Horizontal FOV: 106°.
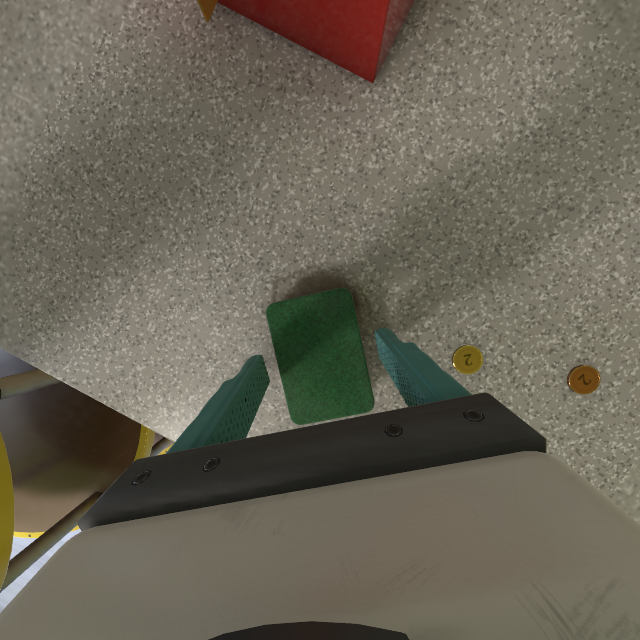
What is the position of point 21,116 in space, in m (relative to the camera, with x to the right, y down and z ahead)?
(-0.256, -0.174, 0.204)

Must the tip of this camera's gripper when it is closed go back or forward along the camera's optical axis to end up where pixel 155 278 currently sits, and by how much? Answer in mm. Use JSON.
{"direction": "forward", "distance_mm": 26}

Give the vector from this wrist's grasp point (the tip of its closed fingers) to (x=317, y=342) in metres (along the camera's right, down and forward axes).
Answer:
(-0.002, -0.012, -0.010)

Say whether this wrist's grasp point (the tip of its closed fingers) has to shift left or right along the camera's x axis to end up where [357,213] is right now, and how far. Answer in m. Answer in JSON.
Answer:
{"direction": "right", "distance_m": 0.030}

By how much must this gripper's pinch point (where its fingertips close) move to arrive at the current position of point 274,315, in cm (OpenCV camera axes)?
(-3.4, -3.1, -1.0)

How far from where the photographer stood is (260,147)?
196 millimetres

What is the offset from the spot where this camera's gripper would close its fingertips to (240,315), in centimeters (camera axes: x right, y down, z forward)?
(-7.0, -3.2, 2.4)

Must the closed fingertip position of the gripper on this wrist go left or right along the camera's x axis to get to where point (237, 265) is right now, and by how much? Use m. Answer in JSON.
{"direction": "left", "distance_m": 0.071}

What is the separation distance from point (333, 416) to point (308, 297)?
90 millimetres

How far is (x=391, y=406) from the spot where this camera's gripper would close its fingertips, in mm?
81

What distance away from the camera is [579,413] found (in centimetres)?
20.0

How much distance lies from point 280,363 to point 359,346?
0.195ft

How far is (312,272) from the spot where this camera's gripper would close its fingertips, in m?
0.07

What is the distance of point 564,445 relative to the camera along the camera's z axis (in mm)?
202

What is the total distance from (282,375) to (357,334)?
0.207ft

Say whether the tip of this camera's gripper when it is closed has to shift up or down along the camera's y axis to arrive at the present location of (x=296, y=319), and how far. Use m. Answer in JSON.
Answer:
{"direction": "up", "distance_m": 0.028}

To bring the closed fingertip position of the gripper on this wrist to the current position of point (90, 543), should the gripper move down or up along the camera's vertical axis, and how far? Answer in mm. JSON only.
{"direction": "down", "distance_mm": 19}

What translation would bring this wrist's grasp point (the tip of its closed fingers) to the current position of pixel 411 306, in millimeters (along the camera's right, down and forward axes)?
(76, -39, 16)

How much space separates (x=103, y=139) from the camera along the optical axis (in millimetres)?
202

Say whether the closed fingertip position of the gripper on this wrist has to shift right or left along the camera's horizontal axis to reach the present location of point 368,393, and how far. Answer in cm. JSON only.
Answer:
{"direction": "right", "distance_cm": 3.5}
